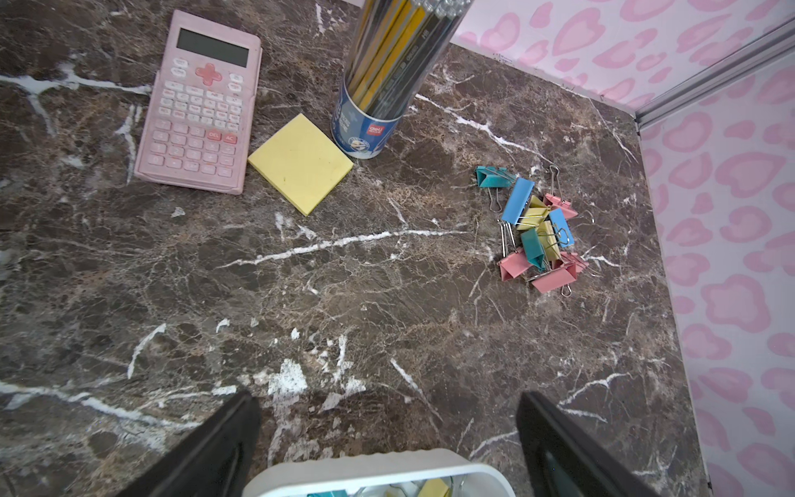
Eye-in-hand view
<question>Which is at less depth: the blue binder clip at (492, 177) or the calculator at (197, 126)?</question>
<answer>The calculator</answer>
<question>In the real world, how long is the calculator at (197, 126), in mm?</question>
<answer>About 163 millimeters</answer>
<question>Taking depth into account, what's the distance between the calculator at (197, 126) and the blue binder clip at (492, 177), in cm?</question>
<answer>About 33.3 centimeters</answer>
